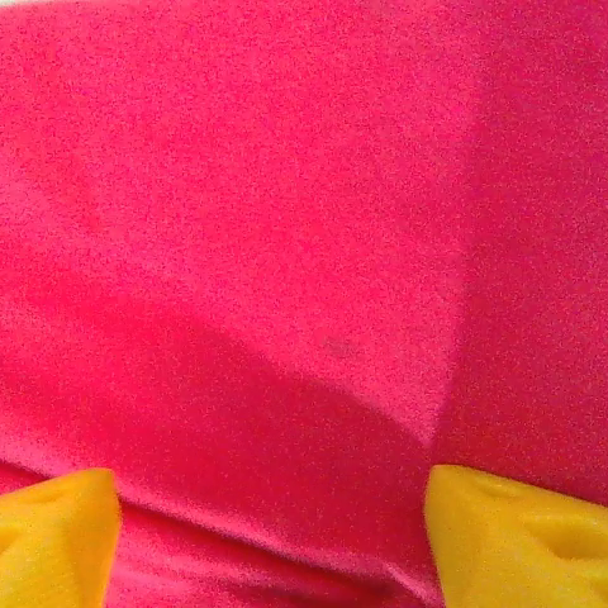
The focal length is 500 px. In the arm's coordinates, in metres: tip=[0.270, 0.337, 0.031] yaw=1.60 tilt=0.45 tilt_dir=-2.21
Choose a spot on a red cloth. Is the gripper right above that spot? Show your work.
Red cloth: pixel (261, 259)
Going straight down, the gripper lands at: (295, 456)
Gap right in the image: about -0.007 m
Gap up in the image: about 0.042 m
Image right, in the arm's axes = (cos(yaw), sin(yaw)) = (cos(1.60), sin(1.60)) = (-0.029, 1.000)
Image up, in the arm's axes = (-sin(yaw), cos(yaw)) = (-1.000, -0.029)
Move = gap right * image right + gap up * image up = -0.007 * (-0.029, 1.000) + 0.042 * (-1.000, -0.029) = (-0.042, -0.008) m
Target = tip + move = (0.270, 0.337) + (-0.042, -0.008) = (0.228, 0.329) m
Length of the move = sqrt((-0.042)^2 + (-0.008)^2) = 0.043 m
Lined up (within 0.02 m)? 0.043 >= 0.02, so no
